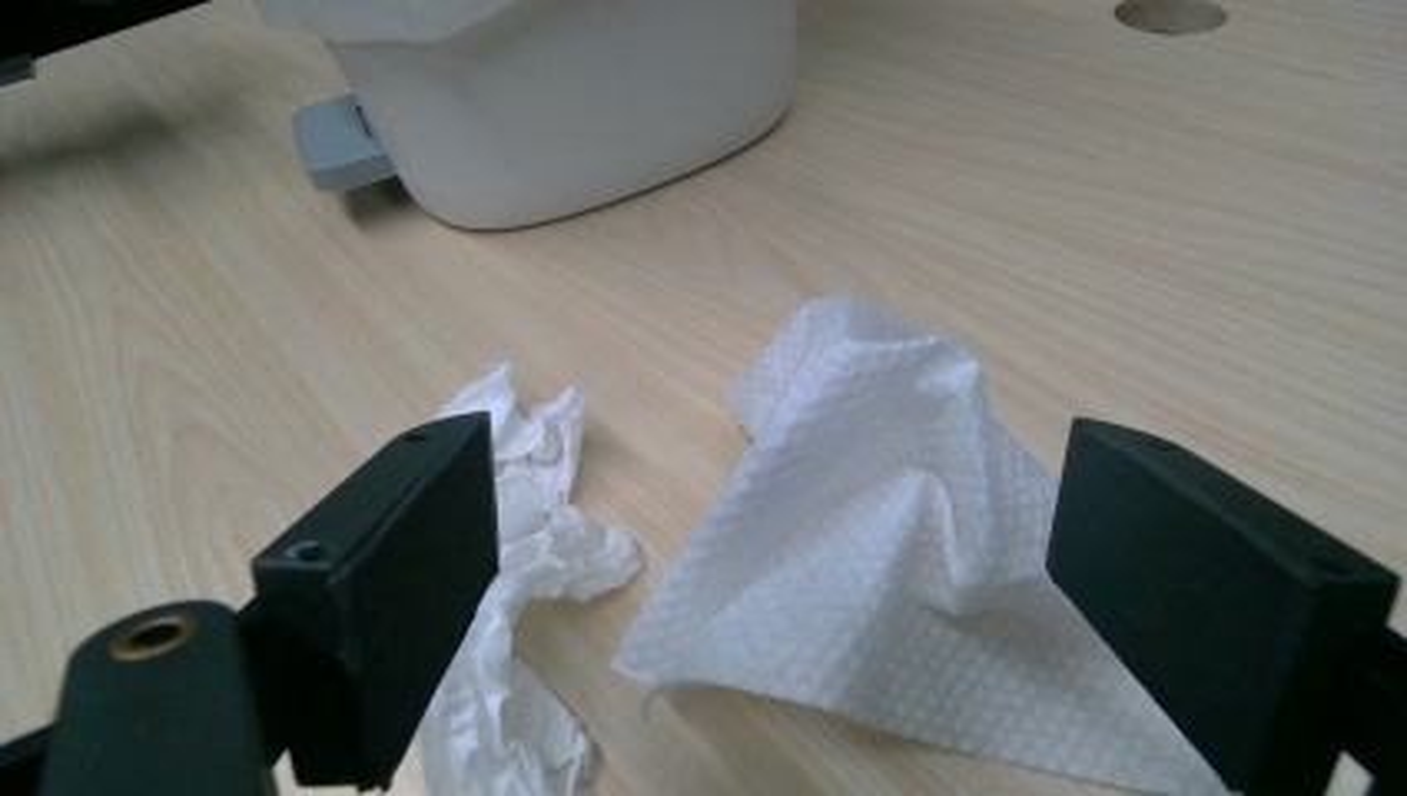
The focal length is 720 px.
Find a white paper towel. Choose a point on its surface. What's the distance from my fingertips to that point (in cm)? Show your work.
Where the fingertips would meet: at (759, 440), depth: about 11.2 cm
White paper towel: at (857, 598), depth: about 12.7 cm
Ahead = object depth - fingertip depth = 12.7 - 11.2 = 1.5 cm
Right of the fingertips: about 1.9 cm
Down from the fingertips: about 2.9 cm
Distance = sqrt(ahead^2 + right^2 + down^2) = sqrt(1.5^2 + 1.9^2 + 2.9^2) = 3.8 cm
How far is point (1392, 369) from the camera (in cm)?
19.3
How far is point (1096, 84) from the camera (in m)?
0.312
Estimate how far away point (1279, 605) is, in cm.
6.4
